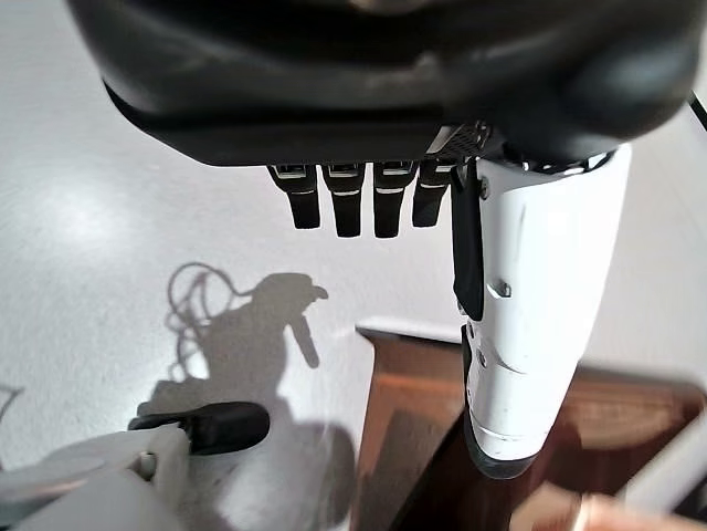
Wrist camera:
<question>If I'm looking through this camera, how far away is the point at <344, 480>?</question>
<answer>52.4 cm.</answer>
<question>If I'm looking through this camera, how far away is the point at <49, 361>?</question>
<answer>45.8 cm.</answer>
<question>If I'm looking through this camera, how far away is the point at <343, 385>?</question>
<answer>56.3 cm.</answer>
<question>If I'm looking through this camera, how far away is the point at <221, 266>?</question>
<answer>55.5 cm.</answer>
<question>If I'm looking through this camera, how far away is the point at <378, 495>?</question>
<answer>53.3 cm.</answer>
